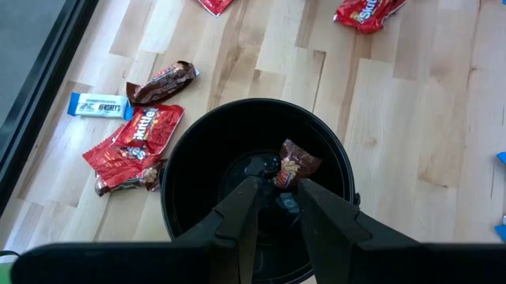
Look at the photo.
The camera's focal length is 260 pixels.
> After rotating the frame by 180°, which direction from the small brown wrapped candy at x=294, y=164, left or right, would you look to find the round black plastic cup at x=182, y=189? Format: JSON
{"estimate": "right"}
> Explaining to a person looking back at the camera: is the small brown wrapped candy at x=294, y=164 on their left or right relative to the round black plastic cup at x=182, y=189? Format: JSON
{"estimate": "left"}
